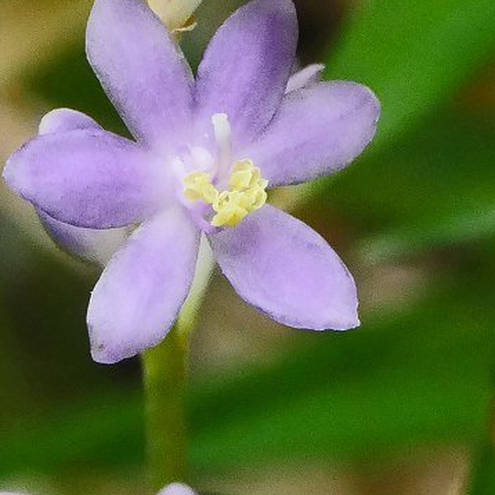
Estimate how far the small purple floret at (x=192, y=145) lies from the green stem at (x=166, y=408) in the physical scene. A rough figure will do. 10 millimeters.
I'm about to grab the small purple floret at (x=192, y=145). How wide is it? A rough figure will do. 11 millimeters.
How far away from the viewer does the lavender petal at (x=89, y=179) sit? A rough figure will do. 59 millimeters.
